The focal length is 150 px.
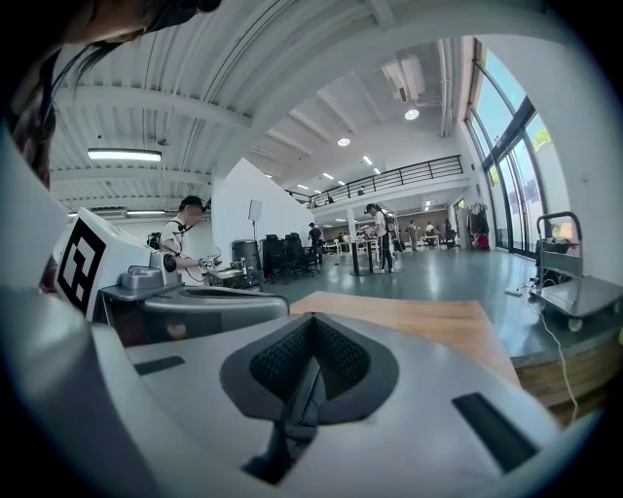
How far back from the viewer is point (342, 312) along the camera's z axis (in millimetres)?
751

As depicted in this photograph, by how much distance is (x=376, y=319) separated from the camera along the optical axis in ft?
2.061

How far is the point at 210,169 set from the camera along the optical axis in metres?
2.587

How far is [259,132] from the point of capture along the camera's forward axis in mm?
1621

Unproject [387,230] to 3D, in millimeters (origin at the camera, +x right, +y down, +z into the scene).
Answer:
(1563, -273, 2930)

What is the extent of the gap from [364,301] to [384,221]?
252.9cm

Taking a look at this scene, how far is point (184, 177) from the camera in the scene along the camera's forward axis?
235.1 centimetres

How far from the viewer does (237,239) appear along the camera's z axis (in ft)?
10.289

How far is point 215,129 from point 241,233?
7.335ft

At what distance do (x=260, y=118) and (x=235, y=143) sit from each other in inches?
26.68

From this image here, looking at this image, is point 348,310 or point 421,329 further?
point 348,310

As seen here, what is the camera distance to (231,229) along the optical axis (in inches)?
118.22

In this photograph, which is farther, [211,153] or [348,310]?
[211,153]

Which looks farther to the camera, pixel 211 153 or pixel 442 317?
pixel 211 153

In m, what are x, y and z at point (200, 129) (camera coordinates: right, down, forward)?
(-1.671, -1.650, 1.481)

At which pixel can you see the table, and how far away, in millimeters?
(428, 320), 505 millimeters

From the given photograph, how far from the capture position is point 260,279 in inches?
70.24

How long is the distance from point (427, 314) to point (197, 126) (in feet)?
10.145
